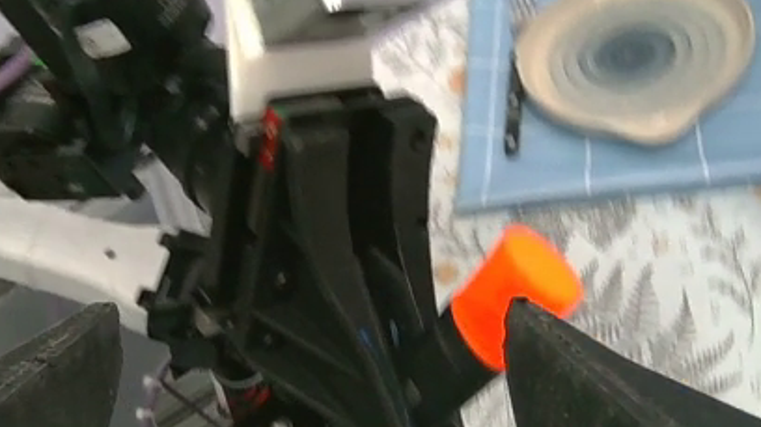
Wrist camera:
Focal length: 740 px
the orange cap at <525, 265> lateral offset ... right 2 in
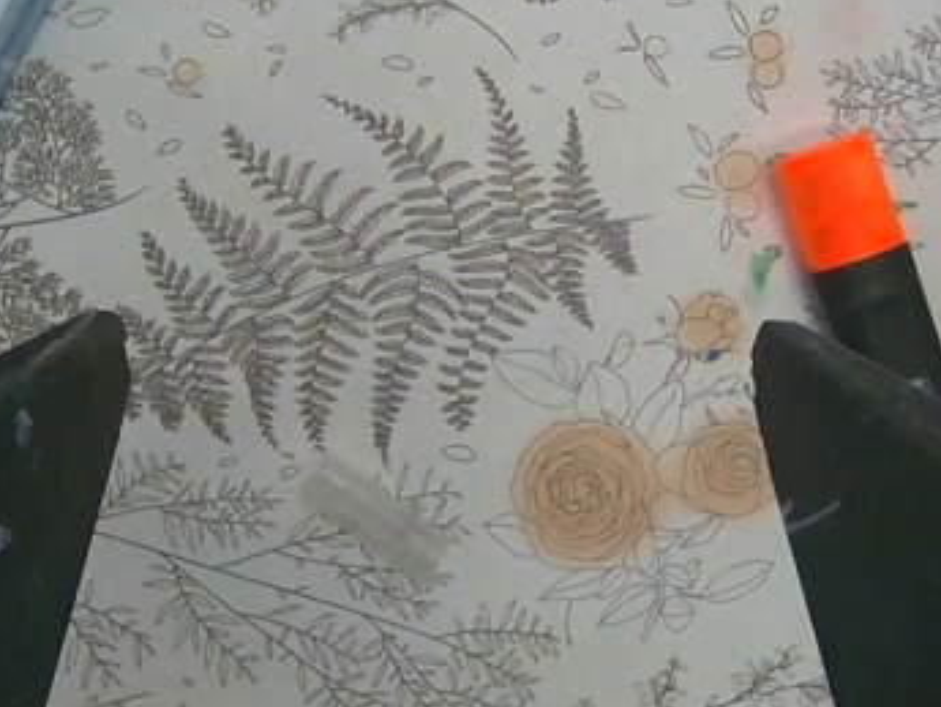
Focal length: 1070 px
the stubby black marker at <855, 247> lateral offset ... right 4 in
